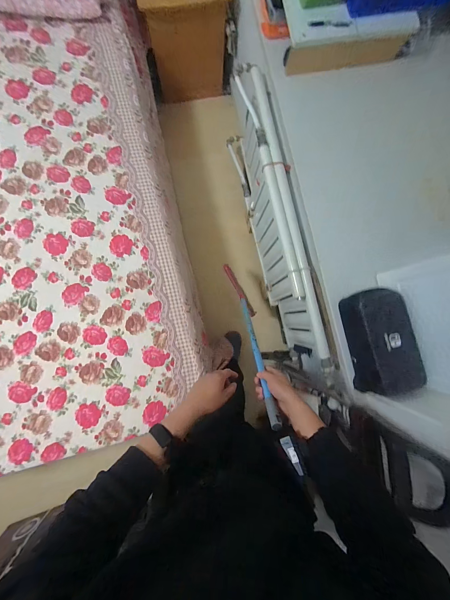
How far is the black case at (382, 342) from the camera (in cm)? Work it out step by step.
Edge pixels: (371, 288), (392, 397)
Physical size ≈ 32.6 cm
Size in pixels = √((392 − 371)² + (397 − 288)²) = 111 px
Focal length ≈ 250 px
Depth = focal length × physical size / size in pixels = 250 × 32.6 / 111 = 73.4 cm
